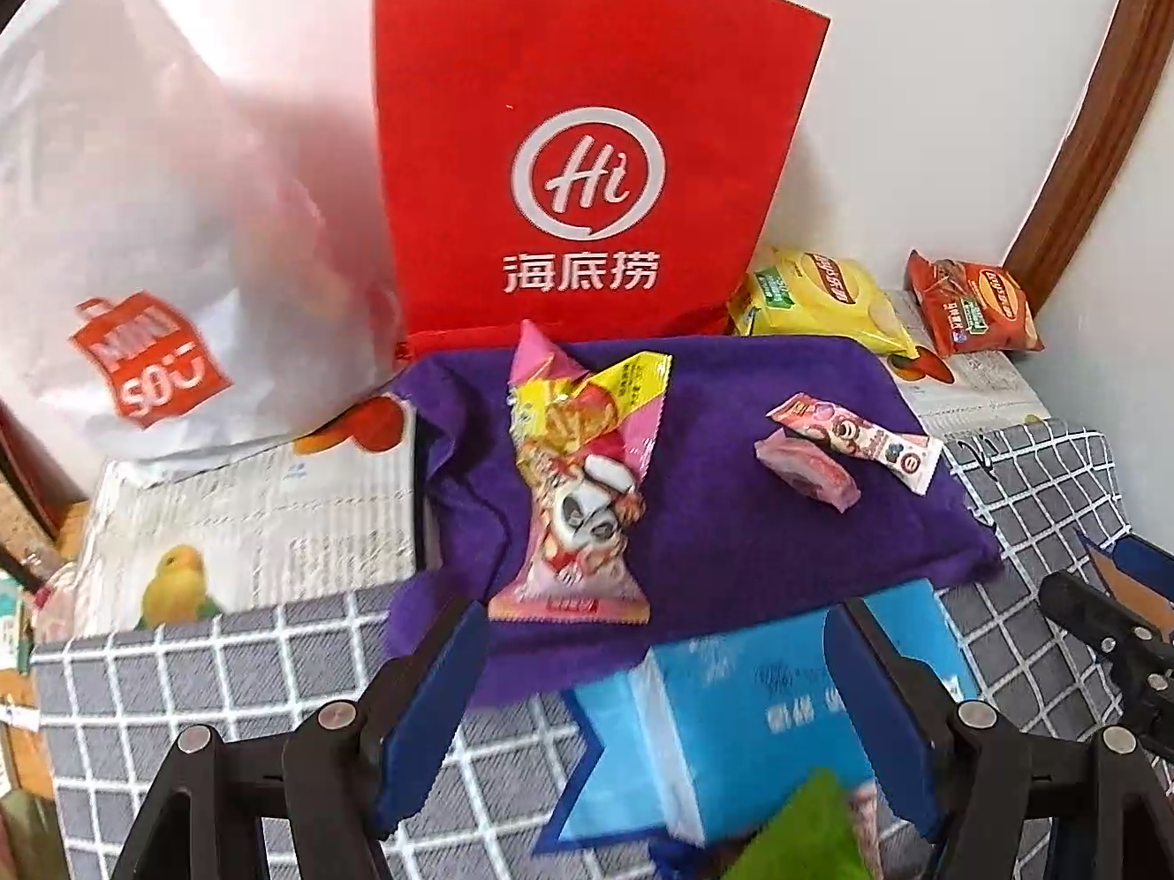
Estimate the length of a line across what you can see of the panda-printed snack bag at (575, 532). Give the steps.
Physical size: about 12.5 cm
Edges: (568, 621), (590, 373)
Size in the image = sqrt((590 - 568)^2 + (621 - 373)^2) = 249 px
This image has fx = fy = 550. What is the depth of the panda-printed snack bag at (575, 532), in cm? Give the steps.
Depth = focal length * physical size / size in the image = 550 * 12.5 / 249 = 27.6 cm
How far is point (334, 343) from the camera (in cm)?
28.7
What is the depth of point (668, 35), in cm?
20.6
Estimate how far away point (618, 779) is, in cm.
22.7
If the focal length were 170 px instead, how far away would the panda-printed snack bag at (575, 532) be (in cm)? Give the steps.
Depth = focal length * physical size / size in the image = 170 * 12.5 / 249 = 8.5 cm
